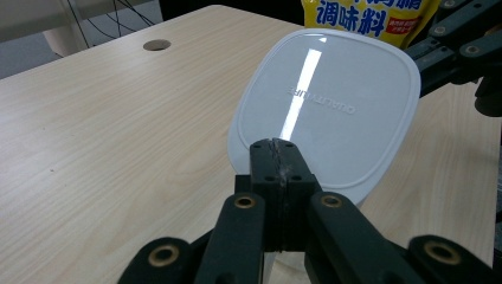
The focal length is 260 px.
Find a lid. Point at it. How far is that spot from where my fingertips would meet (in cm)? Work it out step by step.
Where the fingertips would meet: at (273, 159), depth ~ 11.4 cm
Lid: at (329, 98), depth ~ 12.6 cm
Ahead = object depth - fingertip depth = 12.6 - 11.4 = 1.2 cm
Right of the fingertips ~ 2.9 cm
Down from the fingertips ~ -2.9 cm
Total distance = sqrt(ahead**2 + right**2 + down**2) = sqrt(1.2**2 + 2.9**2 + (-2.9)**2) = 4.3 cm
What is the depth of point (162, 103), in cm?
33.9
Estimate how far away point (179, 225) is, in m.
0.216
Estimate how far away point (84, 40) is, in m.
1.327
